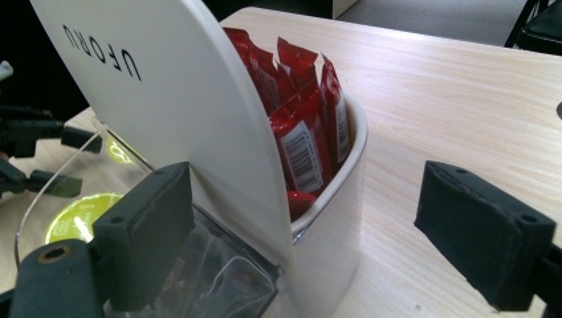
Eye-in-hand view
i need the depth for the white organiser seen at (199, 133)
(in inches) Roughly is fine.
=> 3 inches
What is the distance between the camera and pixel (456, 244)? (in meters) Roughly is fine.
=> 0.08 meters
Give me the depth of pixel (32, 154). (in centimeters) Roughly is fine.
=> 32 centimeters
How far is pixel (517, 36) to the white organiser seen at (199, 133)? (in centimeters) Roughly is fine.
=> 99 centimeters
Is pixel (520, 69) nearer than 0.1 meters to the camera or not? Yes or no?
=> no
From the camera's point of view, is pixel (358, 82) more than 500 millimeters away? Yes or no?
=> no
